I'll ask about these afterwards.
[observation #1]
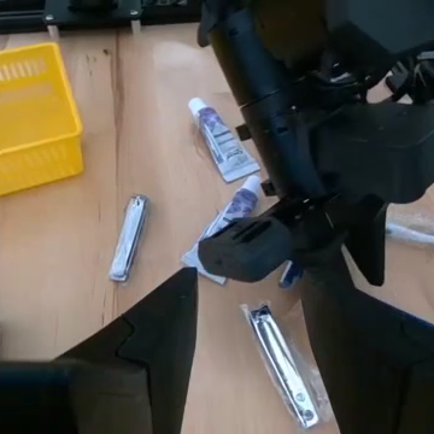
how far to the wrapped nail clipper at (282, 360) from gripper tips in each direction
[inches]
right by 1.3 inches, down by 4.7 inches and forward by 4.5 inches
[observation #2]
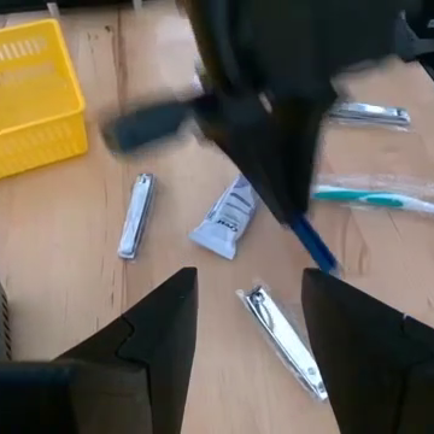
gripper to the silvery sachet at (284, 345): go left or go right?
right
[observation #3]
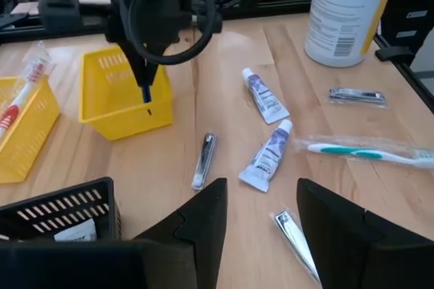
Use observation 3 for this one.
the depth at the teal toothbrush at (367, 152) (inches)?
~12.4 inches
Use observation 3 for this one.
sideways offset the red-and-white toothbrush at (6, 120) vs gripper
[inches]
left by 12.1 inches
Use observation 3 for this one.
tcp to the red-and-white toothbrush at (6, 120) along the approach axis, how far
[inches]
~8.7 inches
